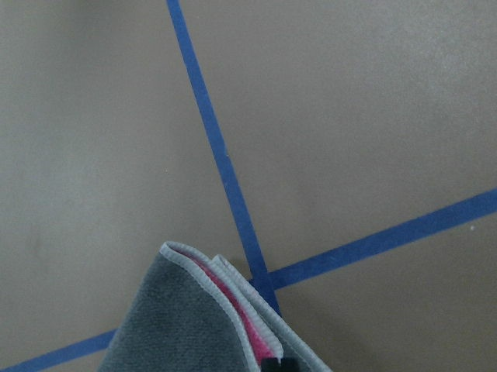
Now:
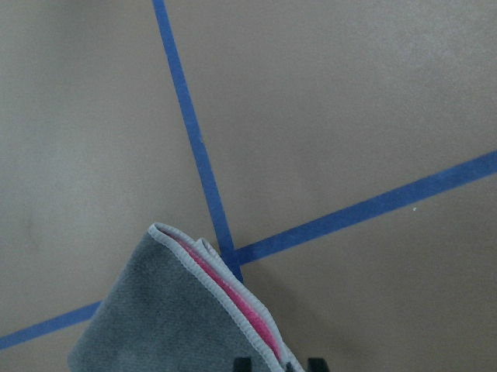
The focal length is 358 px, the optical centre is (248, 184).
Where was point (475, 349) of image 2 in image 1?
out of view
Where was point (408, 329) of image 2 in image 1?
out of view
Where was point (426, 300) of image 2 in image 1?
out of view
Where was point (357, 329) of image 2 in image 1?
out of view
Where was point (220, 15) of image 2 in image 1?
out of view
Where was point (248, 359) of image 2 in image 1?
out of view
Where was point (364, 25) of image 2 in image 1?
out of view
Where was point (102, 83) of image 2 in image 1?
[178, 18]
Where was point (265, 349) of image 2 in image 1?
out of view
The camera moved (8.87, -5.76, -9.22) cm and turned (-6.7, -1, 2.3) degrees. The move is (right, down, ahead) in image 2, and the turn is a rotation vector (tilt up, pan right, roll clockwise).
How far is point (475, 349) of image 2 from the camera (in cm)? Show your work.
In image 1: out of view, so can't triangulate
Estimated depth ≈ 20.1 cm
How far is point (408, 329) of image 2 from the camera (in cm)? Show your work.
In image 1: out of view, so can't triangulate
Estimated depth ≈ 21.7 cm
